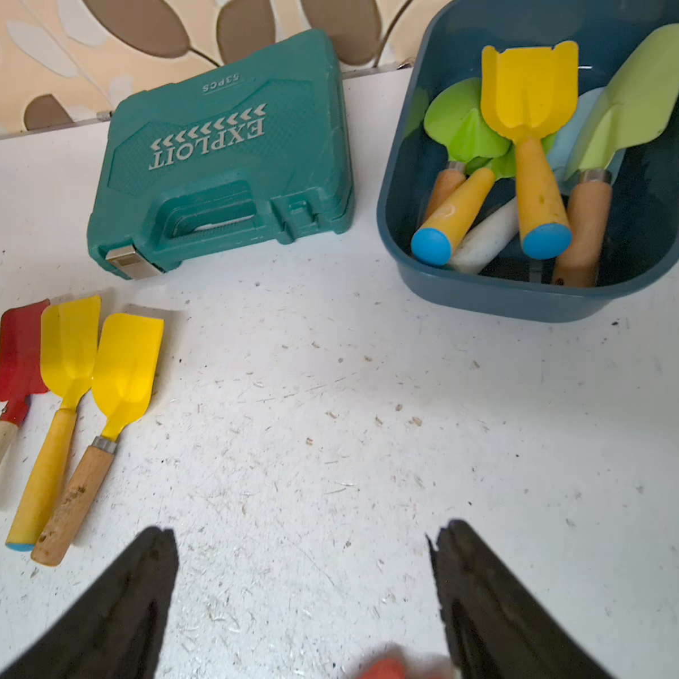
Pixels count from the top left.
In the frame, is the yellow shovel @ (529, 100) right or left of the jaws?
right
which vertical way in the frame should the gripper move to stay clear of the teal case @ (220, 176)?
down
Please indicate whether the teal case @ (220, 176) is to the left or right of the robot's gripper in the image.
left
Can you tell me whether moving the gripper 44 cm forward would leave its fingertips short of the yellow shovel @ (529, 100)? Yes or no?
no
i'm wondering: would 18 cm forward leave the fingertips short of the teal case @ (220, 176)? Yes or no?
yes
